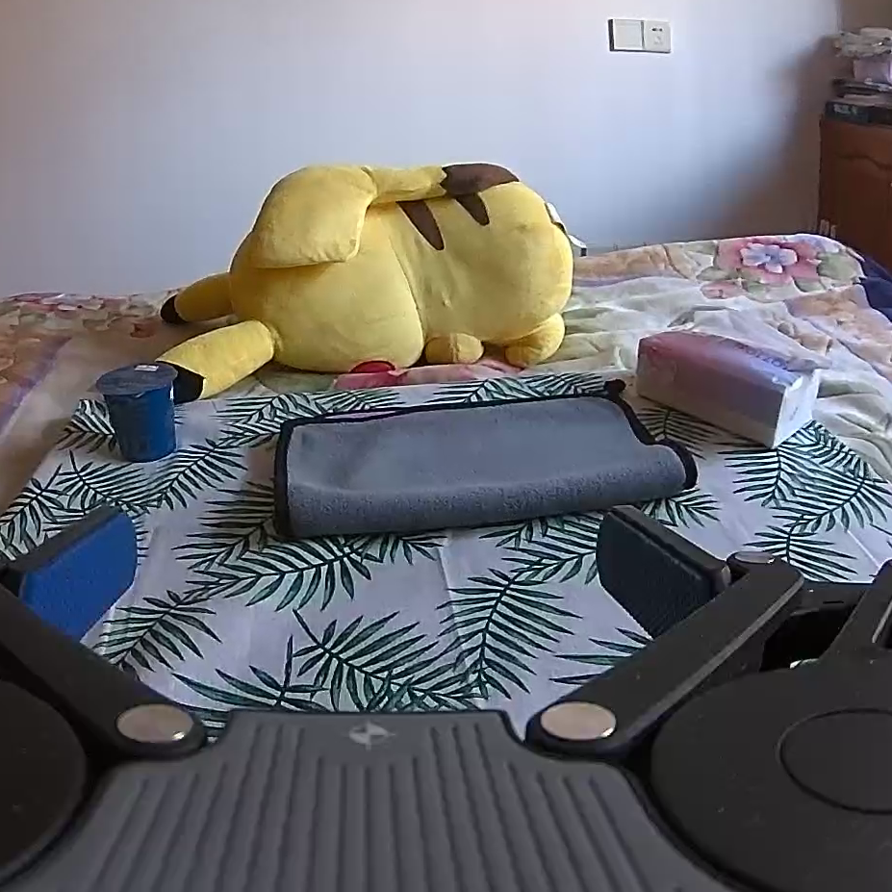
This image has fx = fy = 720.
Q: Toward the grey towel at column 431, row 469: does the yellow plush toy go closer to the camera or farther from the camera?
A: closer
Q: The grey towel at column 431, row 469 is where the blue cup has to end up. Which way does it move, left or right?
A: right
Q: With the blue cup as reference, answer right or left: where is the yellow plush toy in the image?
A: right
